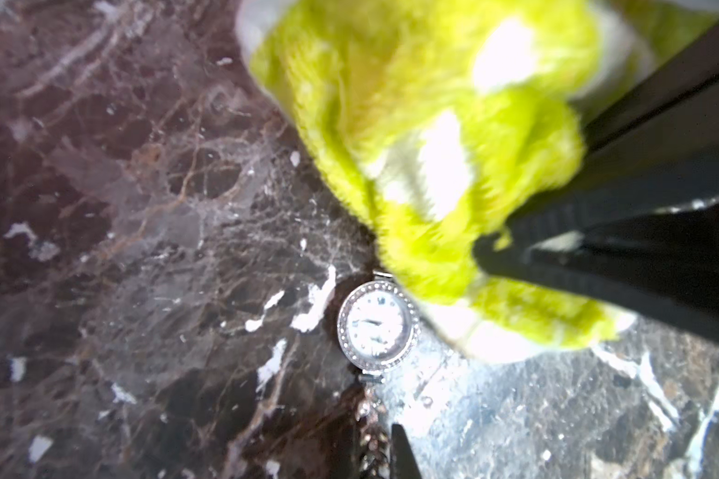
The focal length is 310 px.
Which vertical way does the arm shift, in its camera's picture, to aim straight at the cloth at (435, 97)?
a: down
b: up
b

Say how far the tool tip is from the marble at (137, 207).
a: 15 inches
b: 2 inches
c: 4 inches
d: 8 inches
c

